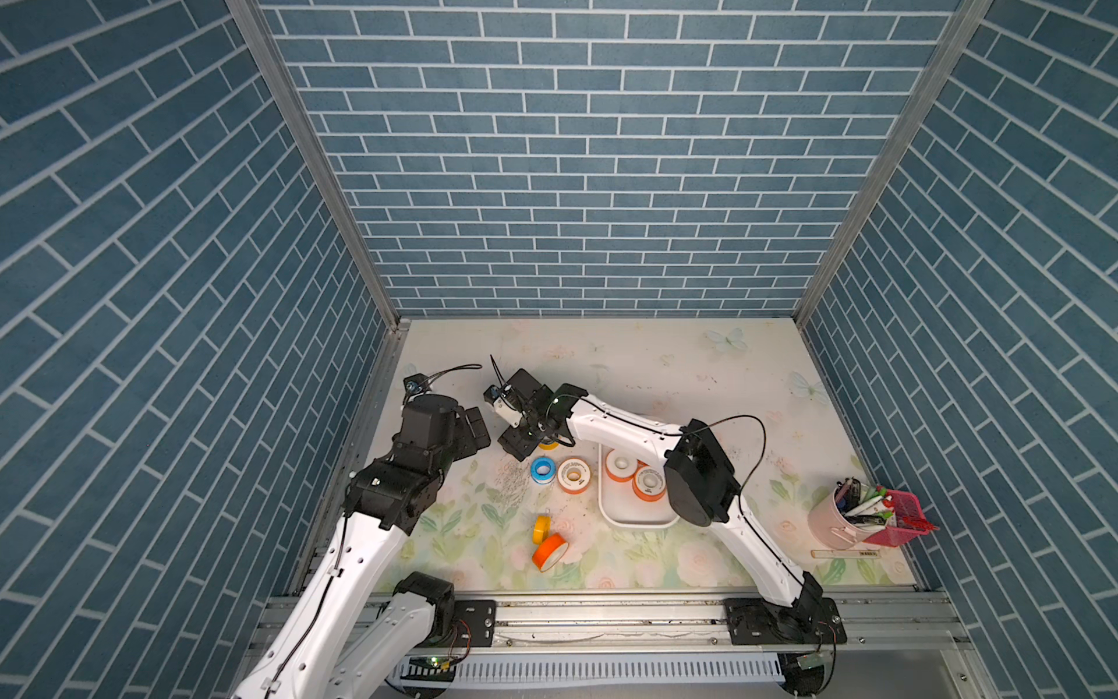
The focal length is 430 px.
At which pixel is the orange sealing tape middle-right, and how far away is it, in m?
(573, 475), 0.926 m
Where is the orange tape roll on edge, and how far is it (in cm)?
(551, 550), 77.0 cm
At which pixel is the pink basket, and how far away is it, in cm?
(909, 519), 80.0 cm
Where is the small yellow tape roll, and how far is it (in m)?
(541, 528), 0.815 m
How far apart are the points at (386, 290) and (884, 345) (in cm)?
124.0
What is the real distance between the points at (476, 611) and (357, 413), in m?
0.590
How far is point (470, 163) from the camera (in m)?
0.923
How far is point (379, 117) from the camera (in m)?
0.854
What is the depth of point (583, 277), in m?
1.169
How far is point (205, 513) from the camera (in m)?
0.639
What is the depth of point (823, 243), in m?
1.085
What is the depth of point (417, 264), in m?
1.126
